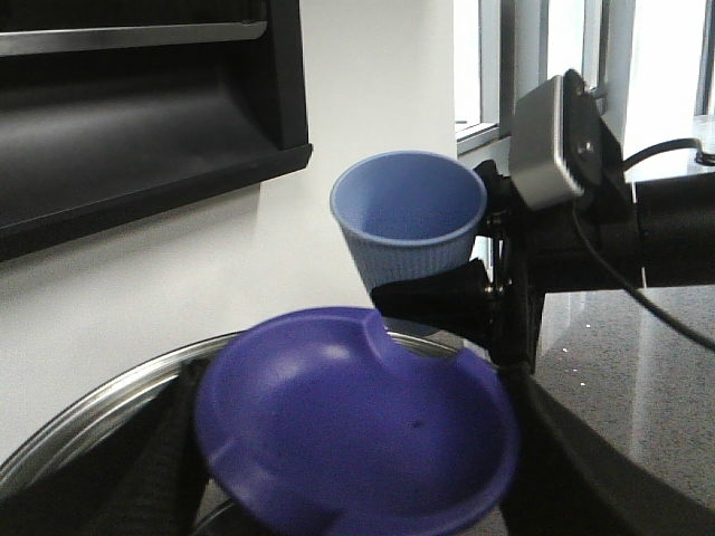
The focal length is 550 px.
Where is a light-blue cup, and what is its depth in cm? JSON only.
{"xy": [408, 207], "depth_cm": 36.8}
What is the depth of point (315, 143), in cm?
62.2
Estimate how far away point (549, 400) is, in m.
0.091
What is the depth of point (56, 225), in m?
0.356
